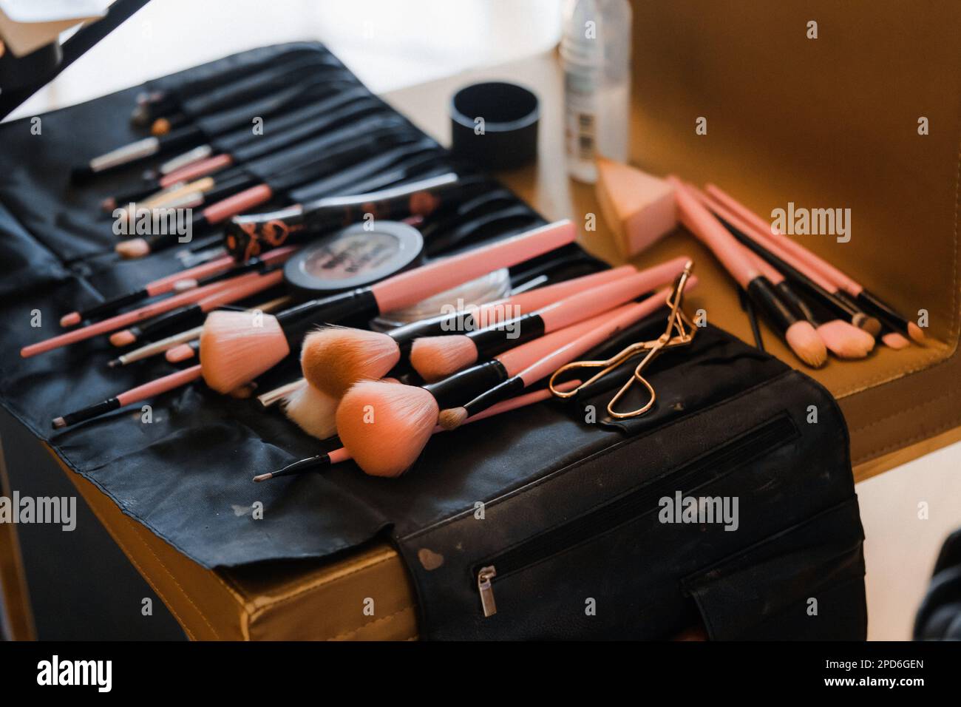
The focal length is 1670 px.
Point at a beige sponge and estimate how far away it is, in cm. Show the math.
Position in the image: (634, 205)
Opposite edges: (604, 157), (656, 239)
Apparent span = sqrt((656 - 604)**2 + (239 - 157)**2) = 97 px
Actual span ~ 5.0 cm
Depth = focal length * actual span / apparent span = 1670 * 5.0 / 97 = 86.1 cm
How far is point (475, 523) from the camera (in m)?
0.68
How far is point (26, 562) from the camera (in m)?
0.84
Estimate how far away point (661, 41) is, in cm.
91.5
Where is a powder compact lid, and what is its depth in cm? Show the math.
Position in the image: (354, 256)
Opposite edges: (284, 278), (422, 237)
Apparent span = sqrt((422 - 284)**2 + (278 - 237)**2) = 144 px
Actual span ~ 7.0 cm
Depth = focal length * actual span / apparent span = 1670 * 7.0 / 144 = 81.2 cm
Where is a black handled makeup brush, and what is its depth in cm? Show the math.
Position in the image: (341, 213)
Opposite edges: (224, 239), (477, 182)
Apparent span = sqrt((477 - 224)**2 + (239 - 182)**2) = 259 px
Actual span ~ 13.1 cm
Depth = focal length * actual span / apparent span = 1670 * 13.1 / 259 = 84.5 cm
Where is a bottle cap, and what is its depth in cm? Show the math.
Position in the image: (495, 125)
Opposite edges: (451, 106), (537, 143)
Apparent span = sqrt((537 - 451)**2 + (143 - 106)**2) = 94 px
Actual span ~ 5.2 cm
Depth = focal length * actual span / apparent span = 1670 * 5.2 / 94 = 92.4 cm
